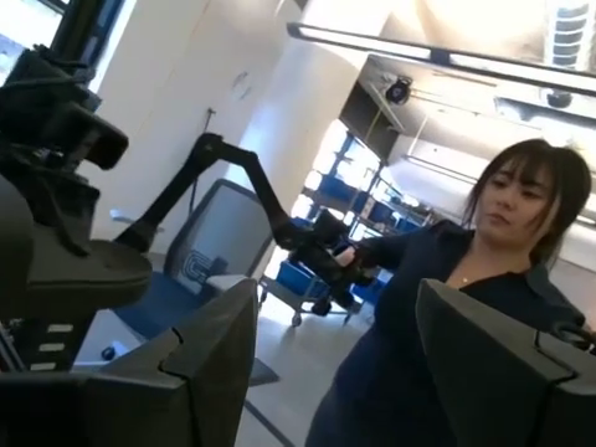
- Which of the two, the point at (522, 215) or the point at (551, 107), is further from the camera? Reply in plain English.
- I think the point at (551, 107).
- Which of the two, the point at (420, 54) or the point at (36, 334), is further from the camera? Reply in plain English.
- I think the point at (420, 54).
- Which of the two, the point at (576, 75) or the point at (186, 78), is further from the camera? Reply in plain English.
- I think the point at (186, 78).
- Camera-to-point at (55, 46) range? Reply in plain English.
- Close to 0.6 m.
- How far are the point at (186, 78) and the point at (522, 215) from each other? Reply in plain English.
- About 3.1 m, straight-line.
